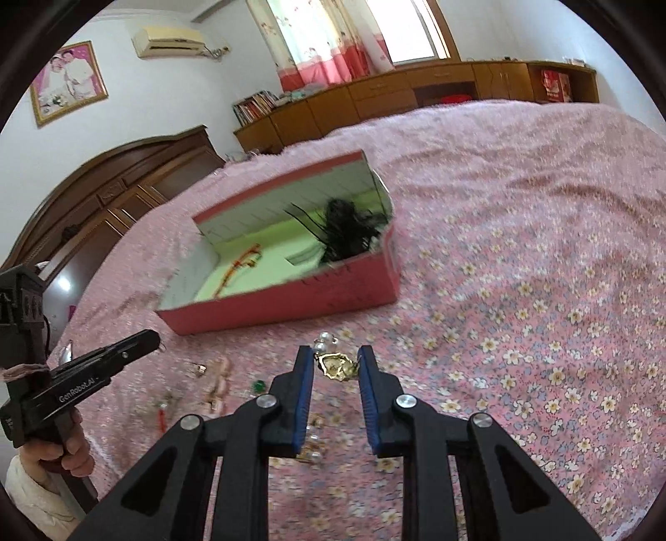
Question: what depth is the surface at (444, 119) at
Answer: approx. 0.437 meters

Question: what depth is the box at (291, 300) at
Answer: approx. 0.204 meters

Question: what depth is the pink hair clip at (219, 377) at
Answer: approx. 0.206 meters

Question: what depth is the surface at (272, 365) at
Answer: approx. 0.196 meters

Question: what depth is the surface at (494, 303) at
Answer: approx. 0.151 meters

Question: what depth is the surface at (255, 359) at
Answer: approx. 0.207 meters

